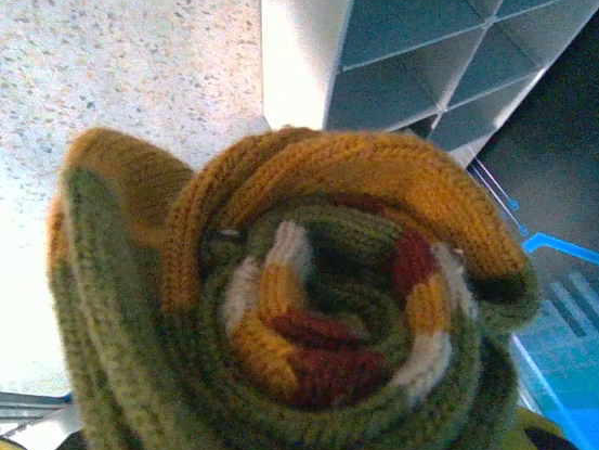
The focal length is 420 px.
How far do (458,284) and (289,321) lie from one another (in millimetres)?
28

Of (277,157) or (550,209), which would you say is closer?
(277,157)

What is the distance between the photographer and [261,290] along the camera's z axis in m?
0.068

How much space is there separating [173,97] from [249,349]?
0.213m

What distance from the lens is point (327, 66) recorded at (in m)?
0.164

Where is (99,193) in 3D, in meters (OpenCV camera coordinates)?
(-0.030, -0.005, 0.065)

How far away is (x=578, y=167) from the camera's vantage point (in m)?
0.507

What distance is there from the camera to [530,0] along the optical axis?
0.612 feet

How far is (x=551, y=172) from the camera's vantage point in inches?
21.45

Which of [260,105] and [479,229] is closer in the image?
[479,229]

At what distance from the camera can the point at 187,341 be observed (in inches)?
2.49

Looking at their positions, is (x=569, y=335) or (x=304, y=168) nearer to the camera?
(x=304, y=168)

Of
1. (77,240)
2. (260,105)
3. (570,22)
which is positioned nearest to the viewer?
(77,240)

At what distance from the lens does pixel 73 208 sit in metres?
0.061

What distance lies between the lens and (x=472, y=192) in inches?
2.79

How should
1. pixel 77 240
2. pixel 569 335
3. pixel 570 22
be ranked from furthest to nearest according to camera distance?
pixel 569 335 → pixel 570 22 → pixel 77 240

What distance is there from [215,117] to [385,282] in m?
0.224

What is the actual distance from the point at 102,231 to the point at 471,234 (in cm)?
5.9

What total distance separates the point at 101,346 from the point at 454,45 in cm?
20.7

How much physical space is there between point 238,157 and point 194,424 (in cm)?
4.3

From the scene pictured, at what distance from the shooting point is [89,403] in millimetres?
54

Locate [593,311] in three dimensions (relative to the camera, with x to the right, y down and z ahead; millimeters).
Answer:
(410, 121, 572)

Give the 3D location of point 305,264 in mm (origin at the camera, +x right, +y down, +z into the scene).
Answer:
(1, 7, 75)
